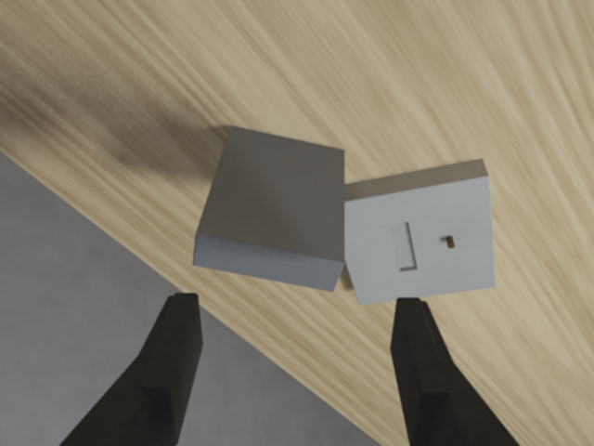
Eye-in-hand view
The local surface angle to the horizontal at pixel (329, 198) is 90°.
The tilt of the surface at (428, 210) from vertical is 90°.
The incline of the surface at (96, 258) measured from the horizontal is 90°.
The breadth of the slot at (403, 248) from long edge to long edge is 1.1 centimetres.
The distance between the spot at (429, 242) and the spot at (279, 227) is 11.3 centimetres.
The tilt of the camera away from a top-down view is 41°.
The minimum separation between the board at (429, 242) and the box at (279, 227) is 0.6 centimetres.
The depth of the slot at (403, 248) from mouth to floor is 0.3 centimetres.
